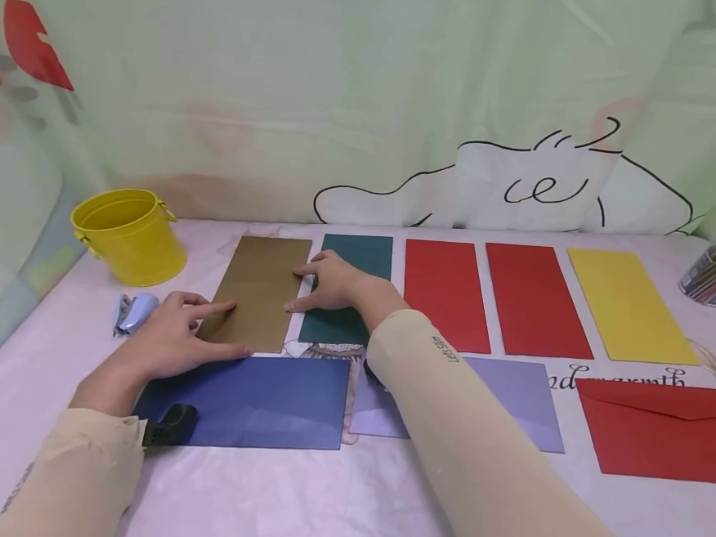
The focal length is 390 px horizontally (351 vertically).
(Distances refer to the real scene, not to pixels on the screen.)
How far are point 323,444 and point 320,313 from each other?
0.581 feet

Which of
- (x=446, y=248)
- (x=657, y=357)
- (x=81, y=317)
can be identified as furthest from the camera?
(x=446, y=248)

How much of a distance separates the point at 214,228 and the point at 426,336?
451 millimetres

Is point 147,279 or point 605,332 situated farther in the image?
point 147,279

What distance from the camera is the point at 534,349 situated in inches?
18.28

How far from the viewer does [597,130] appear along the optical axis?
1.489 feet

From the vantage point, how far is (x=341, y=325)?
0.507 meters

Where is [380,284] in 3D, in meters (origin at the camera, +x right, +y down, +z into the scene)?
(0.025, 0.019, 0.418)

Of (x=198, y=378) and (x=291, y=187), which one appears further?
(x=291, y=187)

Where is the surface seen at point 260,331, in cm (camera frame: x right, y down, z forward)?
(-12.0, 8.7, 50.4)

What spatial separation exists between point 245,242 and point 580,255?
525mm

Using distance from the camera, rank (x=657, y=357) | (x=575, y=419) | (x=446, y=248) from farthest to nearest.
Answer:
(x=446, y=248) → (x=657, y=357) → (x=575, y=419)

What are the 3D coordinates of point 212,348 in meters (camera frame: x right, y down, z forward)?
(-0.158, 0.097, 0.446)

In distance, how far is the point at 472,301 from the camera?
1.721ft

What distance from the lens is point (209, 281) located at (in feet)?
1.866

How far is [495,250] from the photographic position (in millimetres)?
599

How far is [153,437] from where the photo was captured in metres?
0.380

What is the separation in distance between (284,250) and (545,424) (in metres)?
0.431

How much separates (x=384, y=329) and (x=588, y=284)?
0.367 metres

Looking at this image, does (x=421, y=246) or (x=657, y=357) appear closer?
(x=657, y=357)

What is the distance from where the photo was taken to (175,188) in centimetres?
62.8

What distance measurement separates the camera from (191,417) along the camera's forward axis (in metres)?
0.415

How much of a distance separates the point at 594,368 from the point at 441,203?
0.333 m
